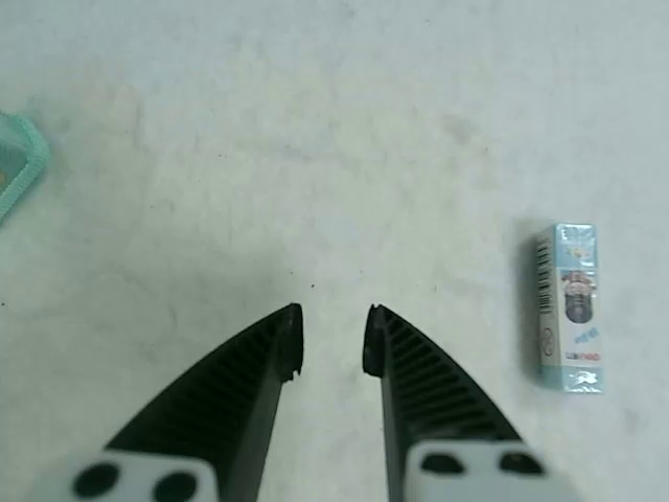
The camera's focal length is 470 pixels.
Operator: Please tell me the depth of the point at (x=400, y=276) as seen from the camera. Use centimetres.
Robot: Approximately 18.2 cm.
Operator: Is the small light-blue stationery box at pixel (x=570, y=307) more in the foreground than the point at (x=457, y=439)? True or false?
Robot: false
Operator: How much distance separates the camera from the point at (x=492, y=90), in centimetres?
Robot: Looks like 19.8 cm.
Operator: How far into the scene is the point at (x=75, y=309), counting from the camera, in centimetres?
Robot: I'd estimate 17.7 cm.
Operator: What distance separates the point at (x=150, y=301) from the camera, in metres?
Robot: Looks like 0.178 m.
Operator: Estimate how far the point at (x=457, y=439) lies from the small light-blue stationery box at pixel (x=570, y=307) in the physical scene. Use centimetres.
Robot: 10.1 cm or so.
